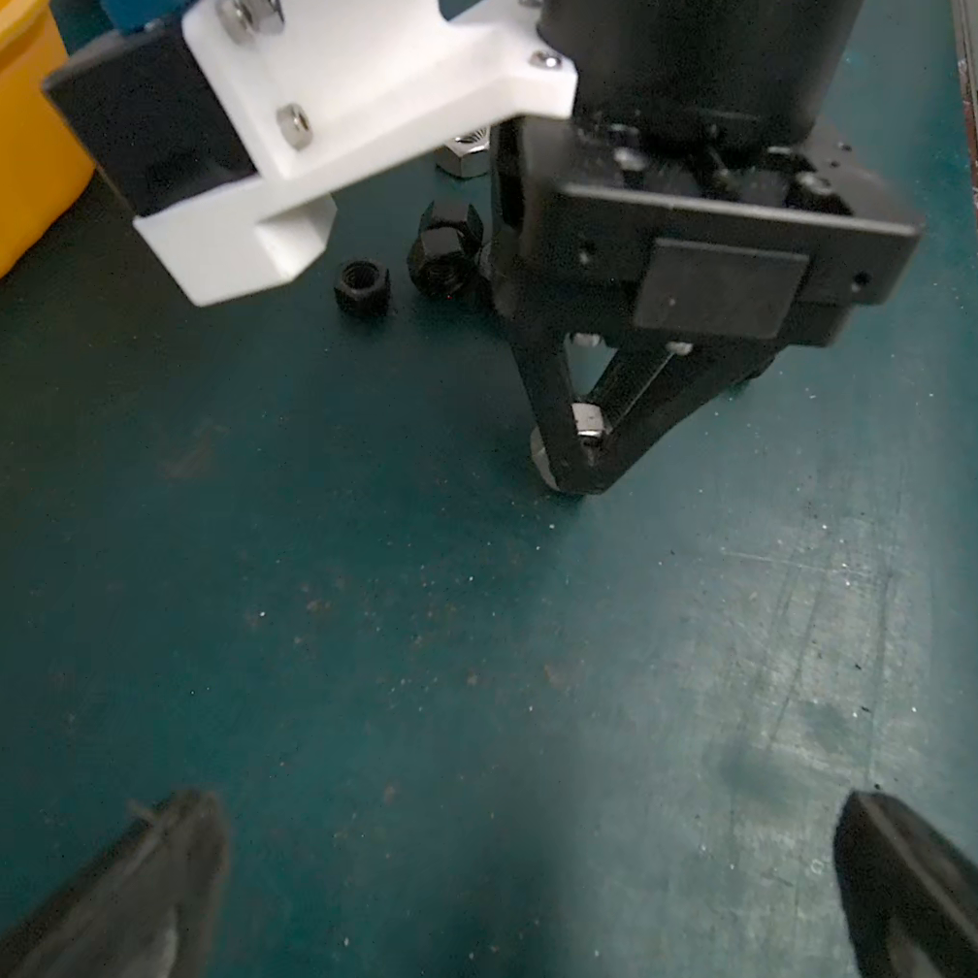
the small black nut at [447, 214] height off gripper centerline, wrist view (m): up 0.058
the small black nut at [447, 214] lateral offset from jaws (m): left 0.029
